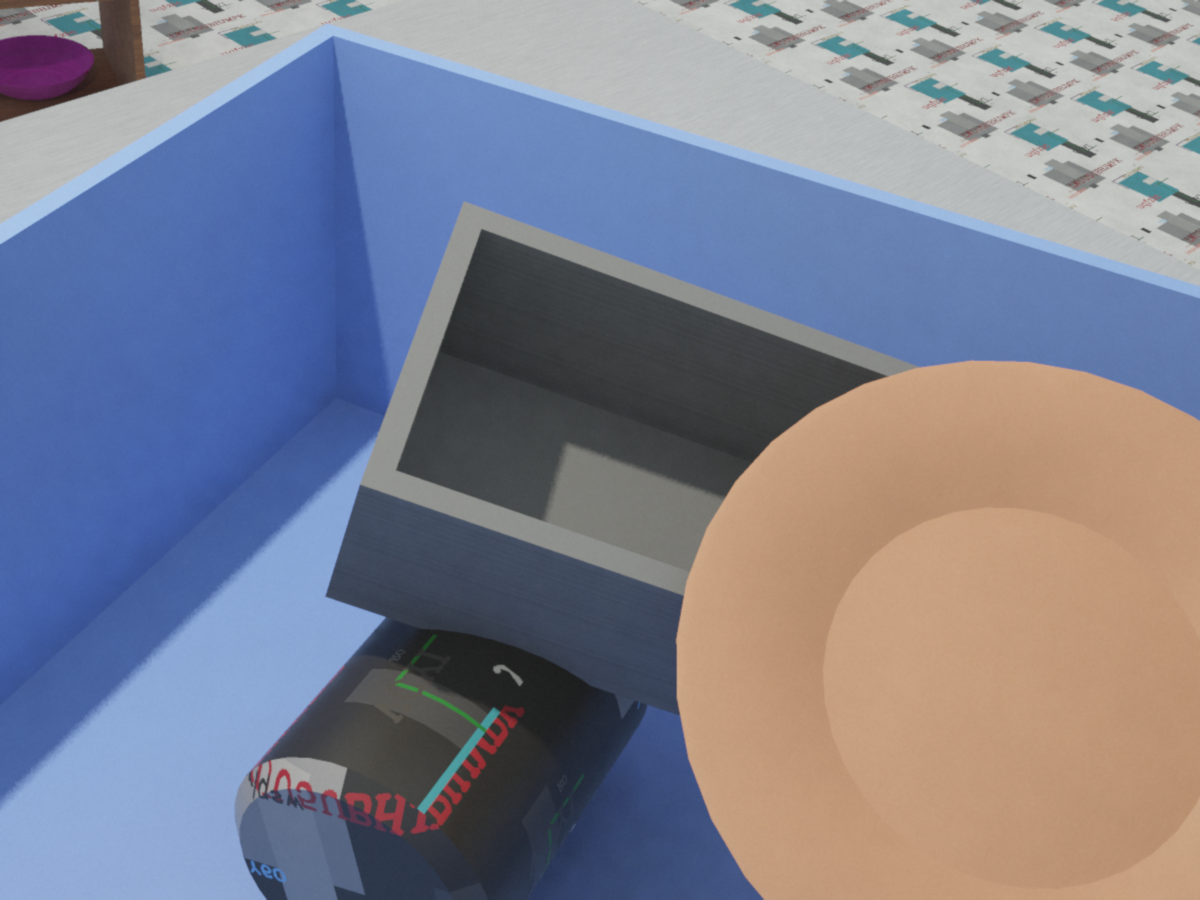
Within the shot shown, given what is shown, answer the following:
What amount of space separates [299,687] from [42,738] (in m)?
0.087

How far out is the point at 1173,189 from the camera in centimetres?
251.9

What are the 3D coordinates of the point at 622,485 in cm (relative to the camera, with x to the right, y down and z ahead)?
(0.7, 1.1, 54.6)

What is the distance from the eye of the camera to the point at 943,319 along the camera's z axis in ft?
1.893

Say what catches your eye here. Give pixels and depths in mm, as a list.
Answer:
- bin (574,444): 549 mm

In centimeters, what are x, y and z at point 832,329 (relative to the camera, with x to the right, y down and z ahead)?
(8.2, -4.3, 59.9)

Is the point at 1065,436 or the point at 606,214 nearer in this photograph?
the point at 1065,436

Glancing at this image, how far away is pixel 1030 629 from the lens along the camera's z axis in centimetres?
45.6

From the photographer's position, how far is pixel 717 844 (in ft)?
1.823

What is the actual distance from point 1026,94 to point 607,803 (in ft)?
7.808

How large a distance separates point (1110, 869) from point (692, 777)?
178mm

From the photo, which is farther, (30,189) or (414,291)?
(30,189)

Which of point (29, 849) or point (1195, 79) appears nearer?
point (29, 849)

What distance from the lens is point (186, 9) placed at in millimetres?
2709

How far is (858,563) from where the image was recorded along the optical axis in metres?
0.463

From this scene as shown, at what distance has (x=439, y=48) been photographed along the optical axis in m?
1.017

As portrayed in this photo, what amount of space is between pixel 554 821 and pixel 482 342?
0.154 m

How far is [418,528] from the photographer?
1.496ft
